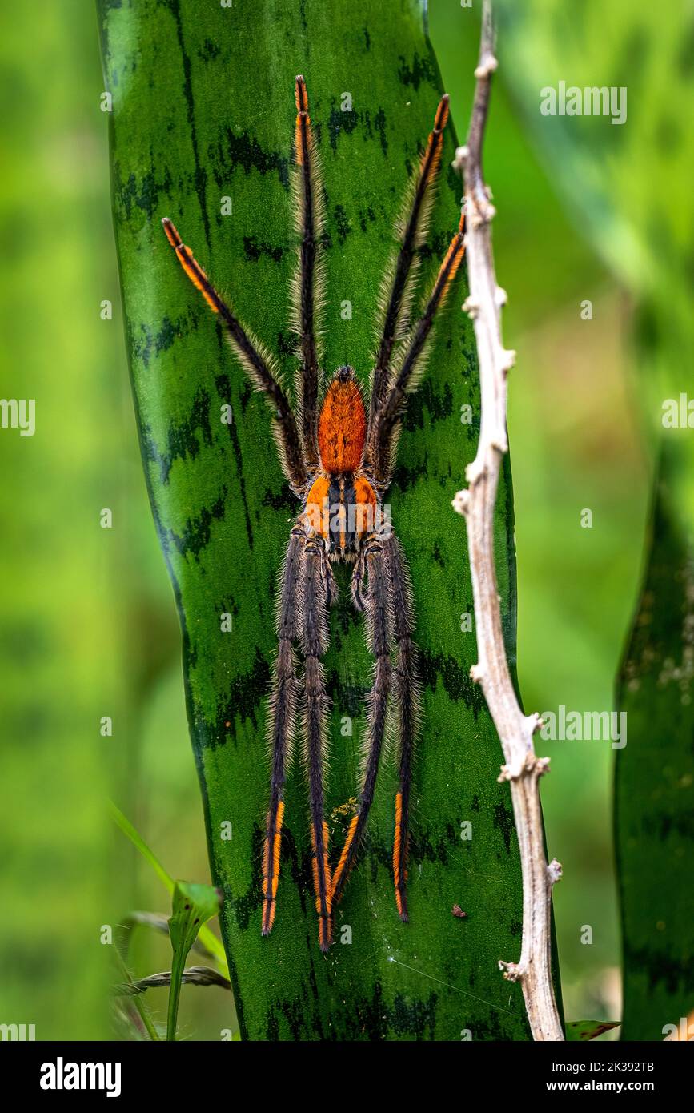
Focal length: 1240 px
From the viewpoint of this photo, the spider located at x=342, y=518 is 6.3 in away.
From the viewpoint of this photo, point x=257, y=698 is 6.1 in away.
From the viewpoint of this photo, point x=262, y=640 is 6.2 in away.
